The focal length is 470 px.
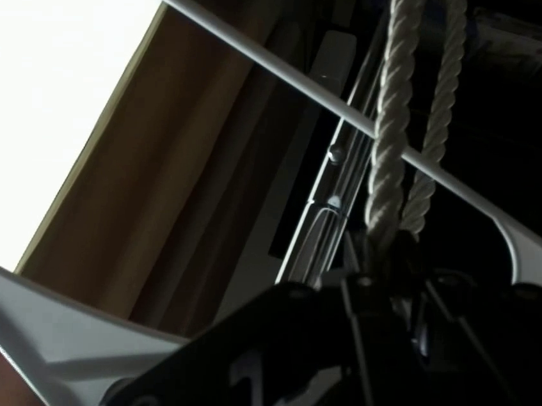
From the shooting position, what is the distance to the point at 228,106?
1088mm

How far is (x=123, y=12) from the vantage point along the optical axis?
99.3 cm

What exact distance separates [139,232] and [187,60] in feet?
1.286

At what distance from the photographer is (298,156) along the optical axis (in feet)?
4.903

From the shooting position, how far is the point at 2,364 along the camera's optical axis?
2.799 feet

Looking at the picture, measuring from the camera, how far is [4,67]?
802 mm

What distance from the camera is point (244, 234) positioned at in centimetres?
134.9

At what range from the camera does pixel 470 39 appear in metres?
1.466

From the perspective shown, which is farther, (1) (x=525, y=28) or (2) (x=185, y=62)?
(1) (x=525, y=28)

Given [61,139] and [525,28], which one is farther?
[525,28]

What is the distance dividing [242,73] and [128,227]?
441 mm

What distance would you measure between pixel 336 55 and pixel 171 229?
0.758 meters

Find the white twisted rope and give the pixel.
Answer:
[390, 103]

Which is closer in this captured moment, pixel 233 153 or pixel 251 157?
pixel 233 153

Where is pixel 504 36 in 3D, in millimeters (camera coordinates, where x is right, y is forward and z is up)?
(723, 1427, 517)

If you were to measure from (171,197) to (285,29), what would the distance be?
55.8 cm

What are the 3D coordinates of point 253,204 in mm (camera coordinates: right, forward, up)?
(-49, 1365, -4)

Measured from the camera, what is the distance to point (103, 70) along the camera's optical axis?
0.968m
